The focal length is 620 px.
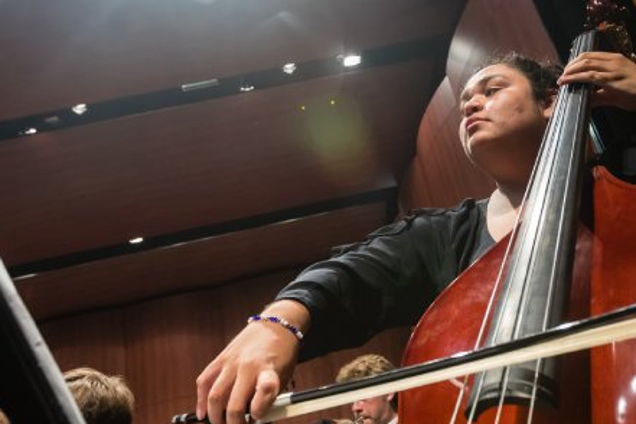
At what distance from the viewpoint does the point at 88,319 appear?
7.85 m

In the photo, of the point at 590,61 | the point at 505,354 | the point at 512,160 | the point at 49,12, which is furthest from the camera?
the point at 49,12

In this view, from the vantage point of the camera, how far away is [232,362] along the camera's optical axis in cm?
87

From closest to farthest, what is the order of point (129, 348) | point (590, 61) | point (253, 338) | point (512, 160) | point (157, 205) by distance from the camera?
point (253, 338), point (590, 61), point (512, 160), point (157, 205), point (129, 348)

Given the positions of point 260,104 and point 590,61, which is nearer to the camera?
point 590,61

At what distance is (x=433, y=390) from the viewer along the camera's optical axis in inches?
32.0

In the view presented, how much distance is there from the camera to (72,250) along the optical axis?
6.48 meters

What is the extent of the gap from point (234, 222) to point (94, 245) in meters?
1.42

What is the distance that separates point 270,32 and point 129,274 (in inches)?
155

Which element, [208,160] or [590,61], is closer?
[590,61]

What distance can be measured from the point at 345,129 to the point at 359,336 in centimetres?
424

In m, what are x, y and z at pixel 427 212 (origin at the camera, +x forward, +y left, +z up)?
(1.55, -0.28, 0.00)

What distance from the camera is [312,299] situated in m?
1.17

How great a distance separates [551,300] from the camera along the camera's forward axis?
2.40 ft

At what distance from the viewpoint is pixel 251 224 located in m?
6.67

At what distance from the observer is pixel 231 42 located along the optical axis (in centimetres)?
427

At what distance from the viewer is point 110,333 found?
776cm

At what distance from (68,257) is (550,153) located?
6.26 metres

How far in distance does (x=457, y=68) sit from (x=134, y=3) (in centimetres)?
208

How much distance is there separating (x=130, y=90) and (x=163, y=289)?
3650 mm

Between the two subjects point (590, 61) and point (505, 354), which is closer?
point (505, 354)

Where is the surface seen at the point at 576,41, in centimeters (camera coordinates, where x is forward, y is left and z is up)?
(149, -64, 43)

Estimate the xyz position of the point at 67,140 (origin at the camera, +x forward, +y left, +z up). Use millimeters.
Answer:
(4883, 1919, 560)
